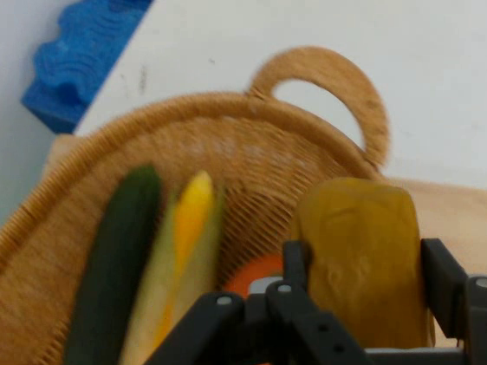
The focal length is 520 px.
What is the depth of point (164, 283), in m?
0.360
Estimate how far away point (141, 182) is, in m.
0.401
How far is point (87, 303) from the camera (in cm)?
35.7
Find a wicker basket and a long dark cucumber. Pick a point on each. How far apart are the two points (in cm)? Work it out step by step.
Wicker basket: pixel (261, 145), depth ≈ 40.4 cm
Long dark cucumber: pixel (118, 255), depth ≈ 37.2 cm
Gap in the image plane ≈ 12.9 cm
Depth gap = 40.4 - 37.2 = 3.2 cm
Total distance = √(gap in the image plane² + depth gap²) = √(12.9² + 3.2²) = 13.3 cm
